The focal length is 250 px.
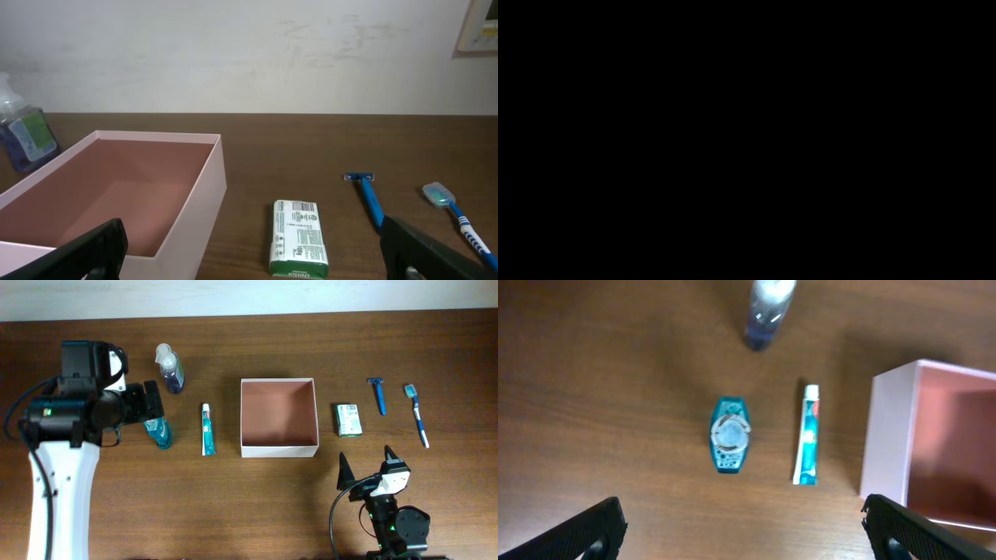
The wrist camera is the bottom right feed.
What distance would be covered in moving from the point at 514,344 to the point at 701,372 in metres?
0.26

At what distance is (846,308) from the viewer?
1.286 ft

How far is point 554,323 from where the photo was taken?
1.159ft

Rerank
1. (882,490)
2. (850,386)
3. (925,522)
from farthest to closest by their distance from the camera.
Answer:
(850,386) → (882,490) → (925,522)

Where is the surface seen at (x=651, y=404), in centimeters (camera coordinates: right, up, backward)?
(-13.6, 2.2, -35.8)

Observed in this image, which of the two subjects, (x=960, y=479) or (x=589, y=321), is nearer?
(x=589, y=321)

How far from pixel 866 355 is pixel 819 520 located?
0.26m

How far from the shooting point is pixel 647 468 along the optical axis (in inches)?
13.86

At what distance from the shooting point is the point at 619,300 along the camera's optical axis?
0.36 m

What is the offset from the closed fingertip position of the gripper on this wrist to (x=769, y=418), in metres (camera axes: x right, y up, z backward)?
(0.032, 0.037, -0.275)

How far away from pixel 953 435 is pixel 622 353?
0.52 m

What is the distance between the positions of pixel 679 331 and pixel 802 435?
0.23 metres

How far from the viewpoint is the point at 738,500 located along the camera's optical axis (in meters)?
0.36

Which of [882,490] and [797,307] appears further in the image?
[797,307]

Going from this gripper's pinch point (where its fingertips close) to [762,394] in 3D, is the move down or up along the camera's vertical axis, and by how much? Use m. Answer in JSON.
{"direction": "up", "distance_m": 0.071}

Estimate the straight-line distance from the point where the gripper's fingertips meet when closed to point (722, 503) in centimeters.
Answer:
27.8

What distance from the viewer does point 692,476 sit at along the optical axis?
0.36 m

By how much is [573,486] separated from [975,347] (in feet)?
2.12

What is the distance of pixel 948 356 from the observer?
1.320 ft

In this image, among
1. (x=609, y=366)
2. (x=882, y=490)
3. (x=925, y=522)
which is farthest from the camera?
(x=609, y=366)

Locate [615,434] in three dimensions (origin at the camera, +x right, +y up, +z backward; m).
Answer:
(-0.184, -0.020, -0.351)

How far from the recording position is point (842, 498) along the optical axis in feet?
1.22

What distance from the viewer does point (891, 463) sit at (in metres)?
0.32

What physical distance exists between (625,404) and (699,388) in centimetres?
10.7

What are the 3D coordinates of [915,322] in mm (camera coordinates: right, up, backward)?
(269, 156, -401)

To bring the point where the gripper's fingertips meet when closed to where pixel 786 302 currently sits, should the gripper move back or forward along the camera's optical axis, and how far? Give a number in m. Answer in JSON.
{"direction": "forward", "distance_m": 0.179}

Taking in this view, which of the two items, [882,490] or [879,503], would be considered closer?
[879,503]
